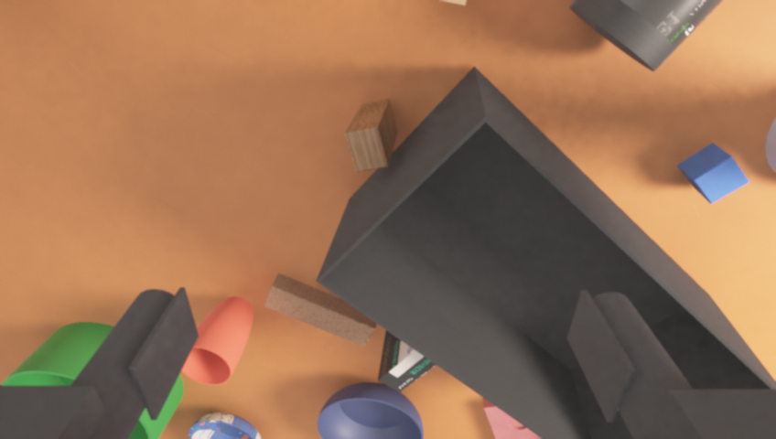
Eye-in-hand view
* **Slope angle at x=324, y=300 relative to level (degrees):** 90
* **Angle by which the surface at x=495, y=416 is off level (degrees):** 0
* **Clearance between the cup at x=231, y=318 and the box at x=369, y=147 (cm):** 23
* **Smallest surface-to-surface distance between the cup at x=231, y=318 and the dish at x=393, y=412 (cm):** 12
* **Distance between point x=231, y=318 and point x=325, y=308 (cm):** 9
